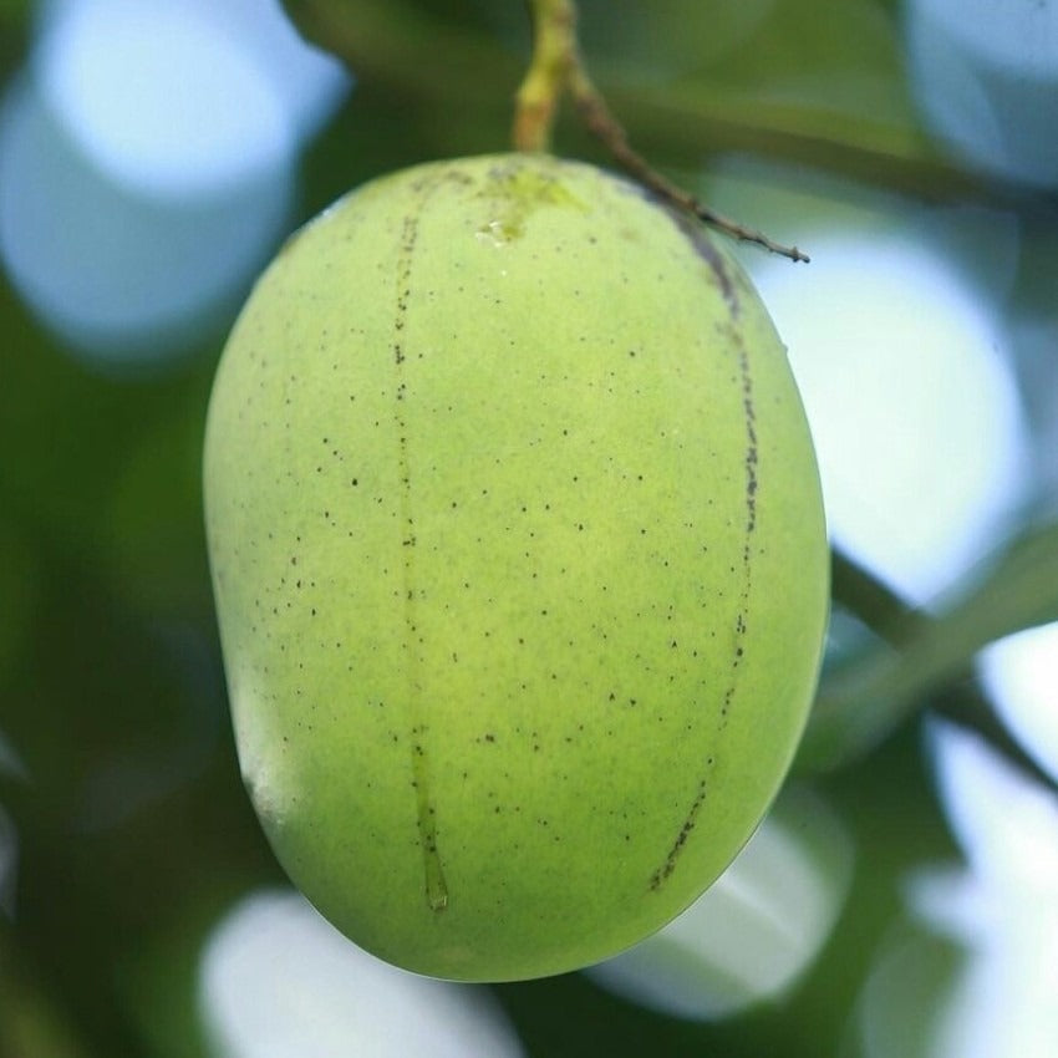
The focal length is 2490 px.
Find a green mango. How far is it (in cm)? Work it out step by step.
Location: (509, 565)
Edges: (503, 154), (522, 976)
Apparent size = sqrt((522 - 503)^2 + (976 - 154)^2) = 822 px
Physical size: about 10.8 cm
Depth = focal length * physical size / apparent size = 2490 * 10.8 / 822 = 32.7 cm
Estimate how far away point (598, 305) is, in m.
0.336
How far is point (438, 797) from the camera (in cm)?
31.7
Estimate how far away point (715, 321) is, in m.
0.346
